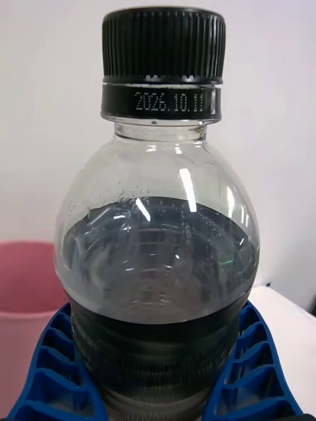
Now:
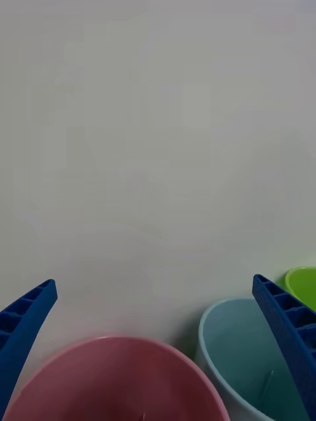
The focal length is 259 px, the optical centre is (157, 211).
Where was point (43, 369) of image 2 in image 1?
out of view
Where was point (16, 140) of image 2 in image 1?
out of view
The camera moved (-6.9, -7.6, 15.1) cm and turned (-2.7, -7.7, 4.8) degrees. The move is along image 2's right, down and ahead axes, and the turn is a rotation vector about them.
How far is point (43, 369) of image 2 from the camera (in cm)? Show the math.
Same point in image 1: out of view, so can't triangulate
Estimated depth ≈ 21.3 cm
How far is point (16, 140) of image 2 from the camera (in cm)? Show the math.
Same point in image 1: out of view, so can't triangulate
Estimated depth ≈ 18.2 cm
